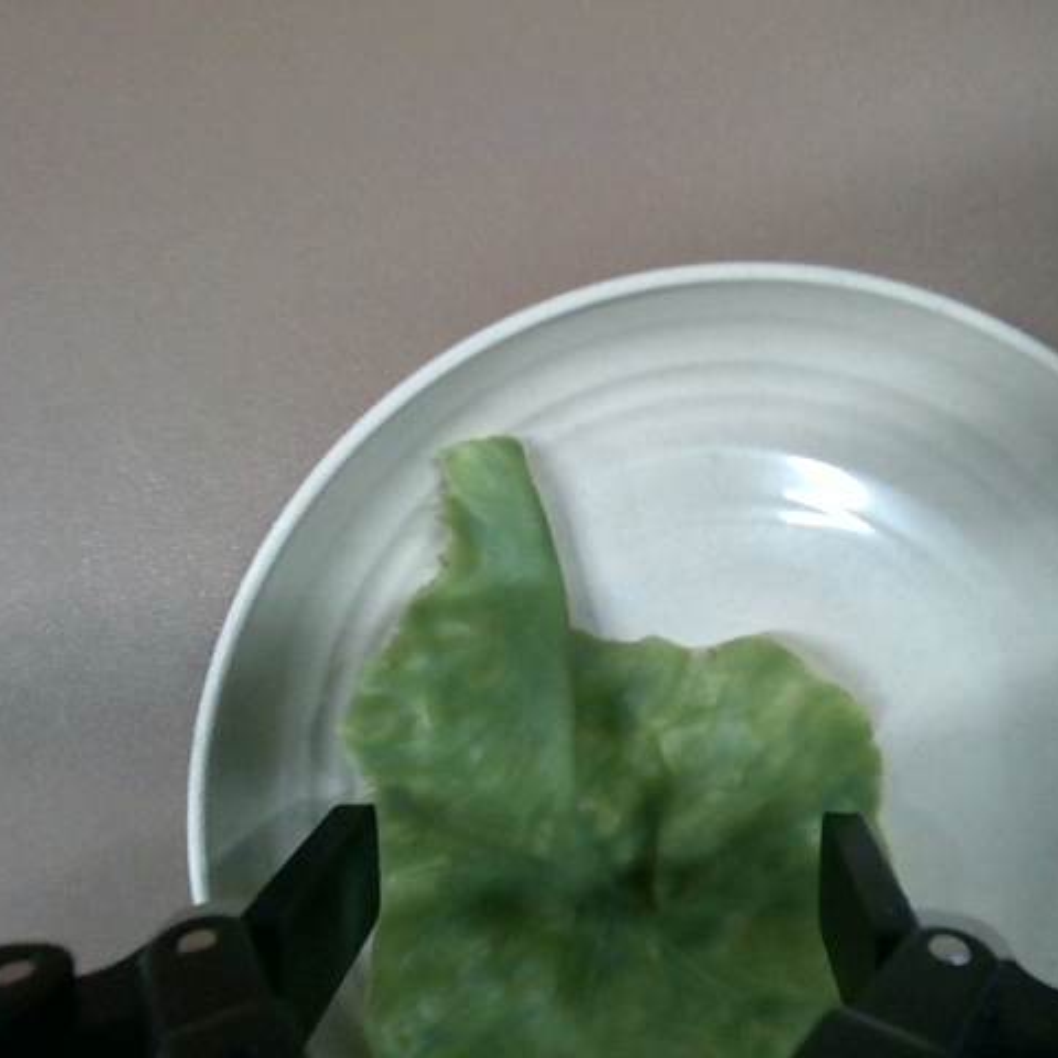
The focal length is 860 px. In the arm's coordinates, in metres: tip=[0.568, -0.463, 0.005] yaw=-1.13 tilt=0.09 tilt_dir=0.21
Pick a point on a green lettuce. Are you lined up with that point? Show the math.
Green lettuce: pixel (598, 810)
Where the gripper would land: (599, 861)
Error right in the image ≈ 0.000 m
Error up in the image ≈ 0.012 m
Image right, in the arm's axes = (cos(yaw), sin(yaw)) = (cos(-1.13), sin(-1.13)) = (0.427, -0.904)
Image up, in the arm's axes = (-sin(yaw), cos(yaw)) = (0.904, 0.427)
Move = error right · image right + error up · image up = 0.000 · (0.427, -0.904) + 0.012 · (0.904, 0.427) = (0.011, 0.005) m
New position = tip + move = (0.568, -0.463) + (0.011, 0.005) = (0.579, -0.458) m
Length of the move = √(0.011² + 0.005²) = 0.012 m
Lined up (within 0.02 m)? 0.012 < 0.02, so yes
